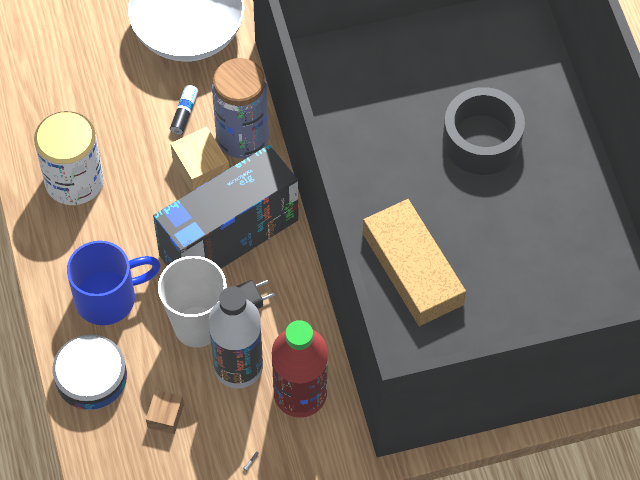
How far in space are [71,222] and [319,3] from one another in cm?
42.1

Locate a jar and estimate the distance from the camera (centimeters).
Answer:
(240, 107), 228.4 centimeters

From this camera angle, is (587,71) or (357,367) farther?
(587,71)

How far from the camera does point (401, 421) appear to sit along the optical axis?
212.3 centimetres

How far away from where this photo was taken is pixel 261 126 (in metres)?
2.340

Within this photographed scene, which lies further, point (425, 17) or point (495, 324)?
point (425, 17)

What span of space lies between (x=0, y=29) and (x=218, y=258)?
18.21 inches

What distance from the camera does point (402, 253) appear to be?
7.485 feet

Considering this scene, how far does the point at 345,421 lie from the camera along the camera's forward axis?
2222 millimetres

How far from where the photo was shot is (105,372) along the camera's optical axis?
2.213 metres

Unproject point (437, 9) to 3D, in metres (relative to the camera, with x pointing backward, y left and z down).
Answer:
(-2.496, -0.155, -0.304)

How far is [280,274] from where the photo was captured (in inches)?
91.09

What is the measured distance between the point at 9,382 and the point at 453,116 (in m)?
0.986

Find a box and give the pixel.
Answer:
[230, 211]

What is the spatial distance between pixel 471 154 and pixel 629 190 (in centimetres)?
19.9

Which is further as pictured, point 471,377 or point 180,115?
point 180,115

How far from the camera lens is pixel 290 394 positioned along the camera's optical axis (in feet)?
7.118

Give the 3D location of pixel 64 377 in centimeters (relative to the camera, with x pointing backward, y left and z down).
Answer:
(-221.0, 29.8, 16.0)

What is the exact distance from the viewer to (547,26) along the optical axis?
248.4 cm
